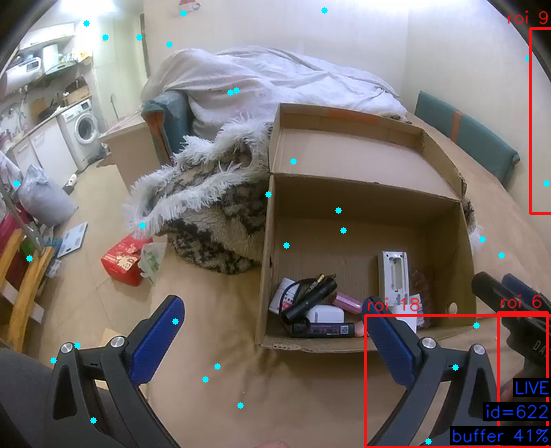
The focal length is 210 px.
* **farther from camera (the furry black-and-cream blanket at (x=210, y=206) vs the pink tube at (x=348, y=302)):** The furry black-and-cream blanket
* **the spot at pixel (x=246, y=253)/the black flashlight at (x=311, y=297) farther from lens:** The spot at pixel (x=246, y=253)
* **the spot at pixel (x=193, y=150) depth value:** 0.339 m
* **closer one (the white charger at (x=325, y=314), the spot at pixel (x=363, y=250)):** The white charger at (x=325, y=314)
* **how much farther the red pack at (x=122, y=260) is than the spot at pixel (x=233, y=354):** 0.513 m
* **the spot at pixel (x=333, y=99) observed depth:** 0.810 m
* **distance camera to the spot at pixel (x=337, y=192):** 0.245 m
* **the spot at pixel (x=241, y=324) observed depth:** 0.257 m
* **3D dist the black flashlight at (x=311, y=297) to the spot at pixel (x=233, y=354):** 0.121 m
